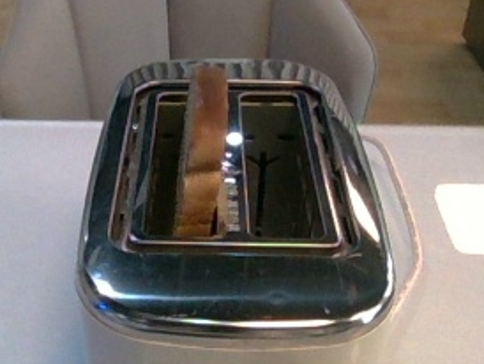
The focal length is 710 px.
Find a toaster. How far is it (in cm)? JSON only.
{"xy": [235, 338], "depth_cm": 29.8}
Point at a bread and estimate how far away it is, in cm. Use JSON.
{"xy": [200, 205], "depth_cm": 35.9}
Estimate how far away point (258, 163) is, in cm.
48.6
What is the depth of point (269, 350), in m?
0.300
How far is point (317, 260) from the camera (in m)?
0.323
